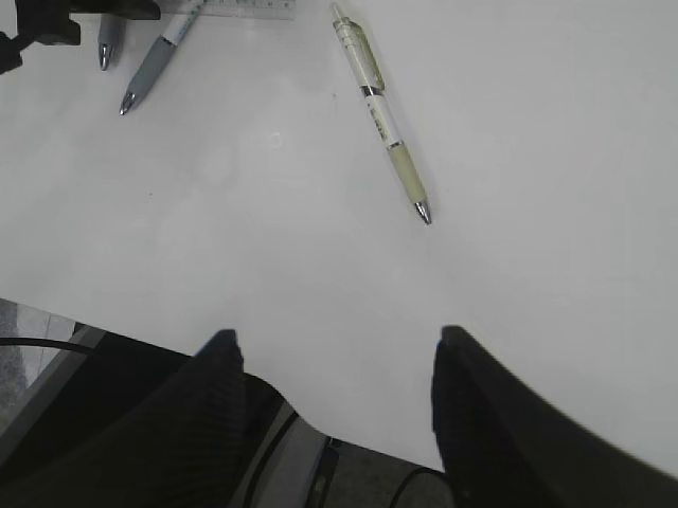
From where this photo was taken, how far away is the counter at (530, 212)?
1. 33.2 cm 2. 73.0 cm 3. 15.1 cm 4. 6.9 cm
1.

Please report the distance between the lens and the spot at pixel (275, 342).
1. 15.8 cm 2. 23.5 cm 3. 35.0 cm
3.

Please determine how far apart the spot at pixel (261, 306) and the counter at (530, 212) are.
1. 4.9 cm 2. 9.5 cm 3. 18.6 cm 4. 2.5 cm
3.

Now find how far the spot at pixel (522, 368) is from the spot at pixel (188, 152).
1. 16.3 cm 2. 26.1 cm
2.

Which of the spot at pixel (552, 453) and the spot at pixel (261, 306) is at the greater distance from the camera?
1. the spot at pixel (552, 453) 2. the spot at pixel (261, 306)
2.

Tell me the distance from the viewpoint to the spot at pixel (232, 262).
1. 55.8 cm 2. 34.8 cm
2.

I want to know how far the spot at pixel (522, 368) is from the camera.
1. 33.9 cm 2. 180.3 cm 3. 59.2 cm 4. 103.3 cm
1.

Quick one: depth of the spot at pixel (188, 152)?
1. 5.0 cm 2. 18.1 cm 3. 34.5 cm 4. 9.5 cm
3.

